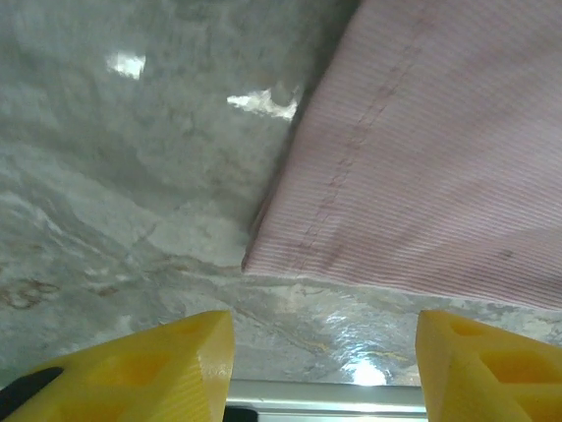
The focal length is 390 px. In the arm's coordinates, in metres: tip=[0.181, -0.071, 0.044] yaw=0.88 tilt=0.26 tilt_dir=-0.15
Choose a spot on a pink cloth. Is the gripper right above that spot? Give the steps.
Pink cloth: pixel (457, 166)
Going straight down, the gripper lands at: (308, 229)
Gap right in the image ~ 0.044 m
Gap up in the image ~ 0.019 m
Image right, in the arm's axes = (cos(yaw), sin(yaw)) = (cos(0.88), sin(0.88)) = (0.637, 0.771)
Image up, in the arm's axes = (-sin(yaw), cos(yaw)) = (-0.771, 0.637)
Move = gap right * image right + gap up * image up = 0.044 * (0.637, 0.771) + 0.019 * (-0.771, 0.637) = (0.013, 0.046) m
Target = tip + move = (0.181, -0.071) + (0.013, 0.046) = (0.194, -0.025) m
Distance to move = sqrt(0.013**2 + 0.046**2) = 0.048 m
Lined up (within 0.02 m)? 0.048 >= 0.02, so no
